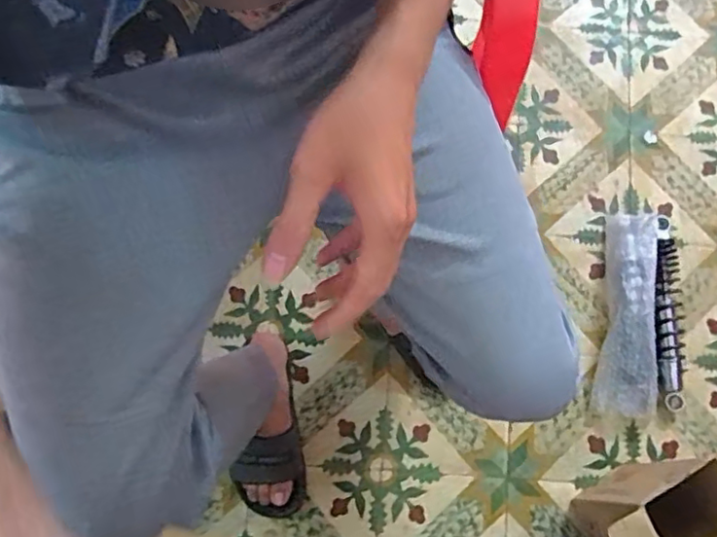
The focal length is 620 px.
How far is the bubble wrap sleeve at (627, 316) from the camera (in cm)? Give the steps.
Edge pixels: (624, 214), (624, 418)
Real size ≈ 33.1 cm
Apparent size = 418 − 214 = 204 px
Depth = focal length × real size ÷ apparent size = 620 × 33.1 ÷ 204 = 100.6 cm
